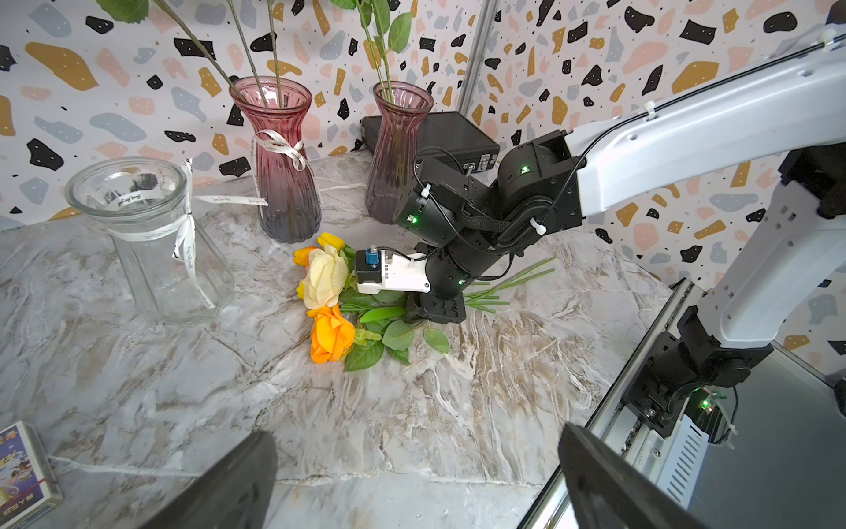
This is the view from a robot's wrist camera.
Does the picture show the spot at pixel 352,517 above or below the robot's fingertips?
below
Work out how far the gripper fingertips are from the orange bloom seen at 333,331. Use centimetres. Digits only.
30.7
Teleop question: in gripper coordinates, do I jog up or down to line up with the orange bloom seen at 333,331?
down
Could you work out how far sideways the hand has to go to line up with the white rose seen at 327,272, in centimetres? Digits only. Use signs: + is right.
-12.2
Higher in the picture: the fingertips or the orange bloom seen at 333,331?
the orange bloom seen at 333,331
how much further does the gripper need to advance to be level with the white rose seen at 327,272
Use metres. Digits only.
0.297
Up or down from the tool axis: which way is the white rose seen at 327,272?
down
